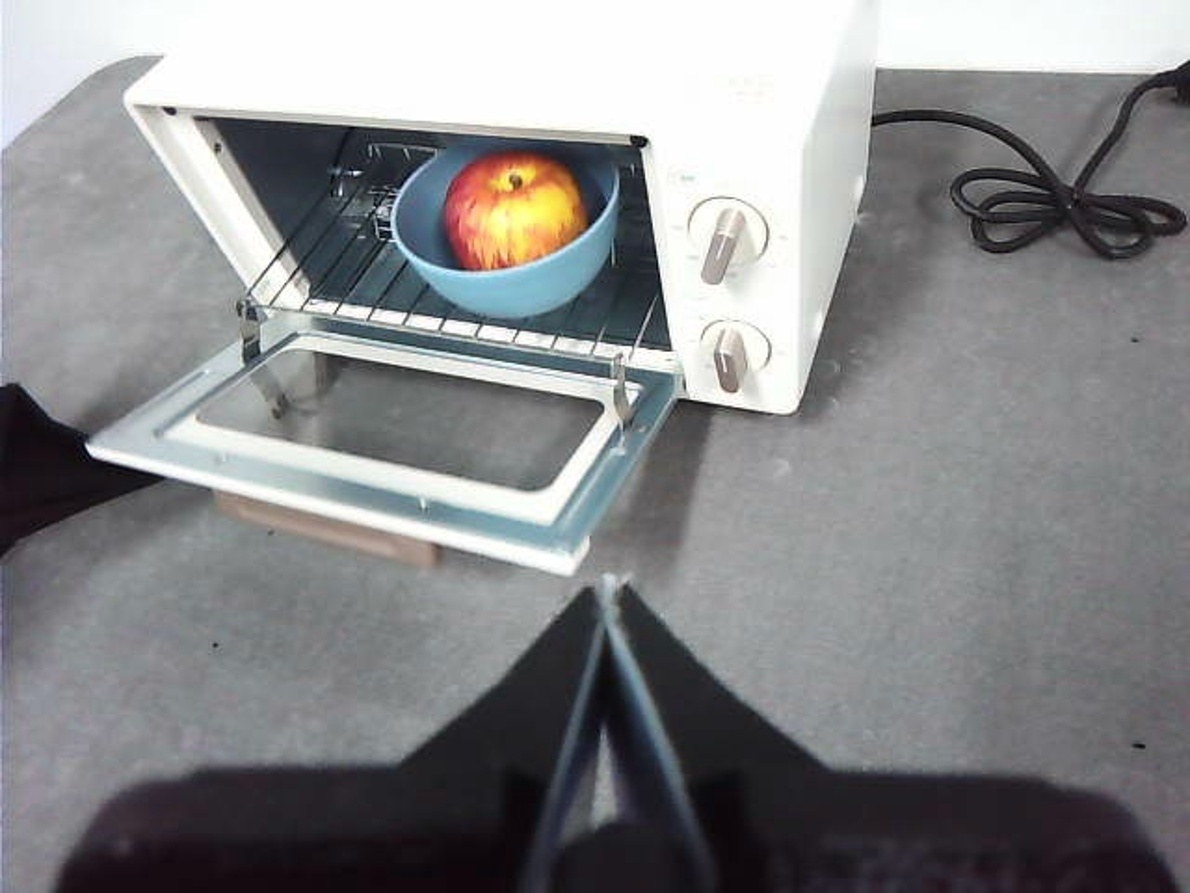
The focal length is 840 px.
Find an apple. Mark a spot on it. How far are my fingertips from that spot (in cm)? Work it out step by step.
Where the fingertips would meet: at (609, 605), depth ≈ 13.4 cm
Apple: at (514, 209), depth ≈ 42.1 cm
Ahead = object depth - fingertip depth = 42.1 - 13.4 = 28.7 cm
Right of the fingertips ≈ -4.8 cm
Down from the fingertips ≈ -14.4 cm
Straight-line distance = √(ahead² + right² + down²) = √(28.7² + (-4.8)² + (-14.4)²) = 32.5 cm
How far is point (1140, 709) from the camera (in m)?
0.375
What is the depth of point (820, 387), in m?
0.513
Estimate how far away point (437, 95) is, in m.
0.389
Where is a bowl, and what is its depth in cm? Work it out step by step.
Pixel: (527, 289)
Opposite edges: (393, 226), (614, 232)
Size in the image = √((614 - 393)² + (232 - 226)²) = 221 px
True size ≈ 11.4 cm
Distance from the camera = focal length · true size / size in the image = 840 · 11.4 / 221 = 43.3 cm
